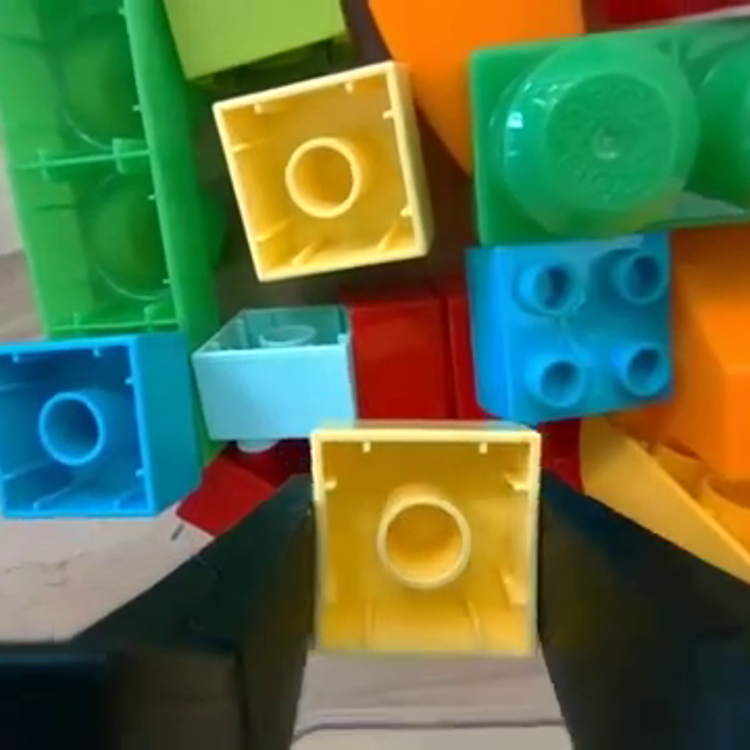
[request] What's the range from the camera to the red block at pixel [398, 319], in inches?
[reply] about 5.5 inches
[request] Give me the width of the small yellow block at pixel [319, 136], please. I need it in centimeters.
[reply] about 3.3 centimeters
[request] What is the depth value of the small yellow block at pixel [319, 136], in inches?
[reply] about 4.7 inches
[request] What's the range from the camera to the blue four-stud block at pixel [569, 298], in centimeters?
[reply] about 11.3 centimeters
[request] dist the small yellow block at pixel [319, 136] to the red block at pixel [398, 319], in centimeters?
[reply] about 4.0 centimeters
